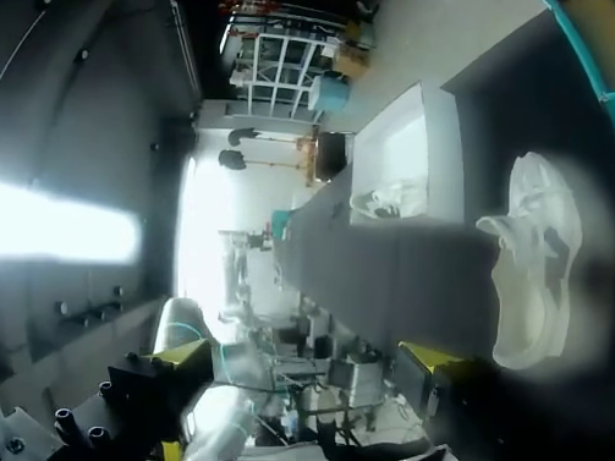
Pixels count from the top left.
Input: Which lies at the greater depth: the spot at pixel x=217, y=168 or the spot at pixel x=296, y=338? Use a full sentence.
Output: Between the spot at pixel x=217, y=168 and the spot at pixel x=296, y=338, the more distant from the lens is the spot at pixel x=217, y=168.
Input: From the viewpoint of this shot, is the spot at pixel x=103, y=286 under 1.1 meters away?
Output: no
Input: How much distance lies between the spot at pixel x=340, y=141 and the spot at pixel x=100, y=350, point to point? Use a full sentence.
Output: The vector from the spot at pixel x=340, y=141 to the spot at pixel x=100, y=350 has a length of 3.59 meters.
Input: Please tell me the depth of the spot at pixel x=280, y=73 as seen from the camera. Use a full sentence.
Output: The image puts the spot at pixel x=280, y=73 at a depth of 3.67 meters.
